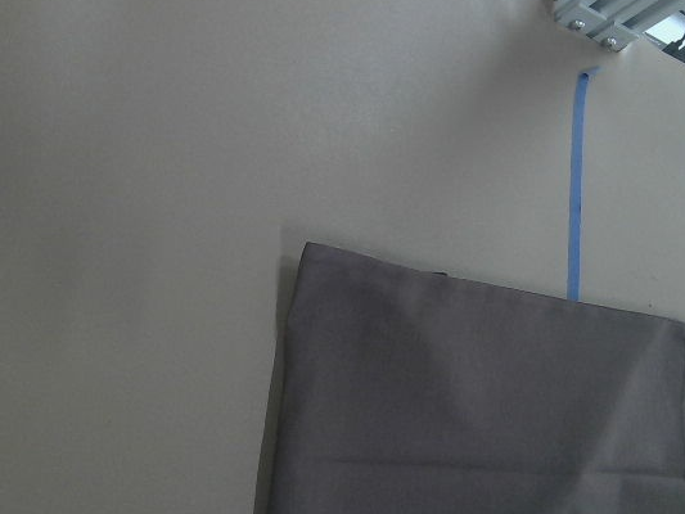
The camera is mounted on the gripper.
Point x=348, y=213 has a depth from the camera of 33.0 cm.
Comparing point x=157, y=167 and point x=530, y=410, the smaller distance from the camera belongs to point x=157, y=167.
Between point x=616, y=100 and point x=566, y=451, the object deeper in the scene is point x=616, y=100.
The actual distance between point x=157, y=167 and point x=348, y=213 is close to 10.3 cm.
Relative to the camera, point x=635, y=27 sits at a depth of 42.3 cm.
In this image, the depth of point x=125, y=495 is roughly 25.4 cm.
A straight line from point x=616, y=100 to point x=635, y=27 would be 5.1 cm long.
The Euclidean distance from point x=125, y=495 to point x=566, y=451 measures 25.1 cm.
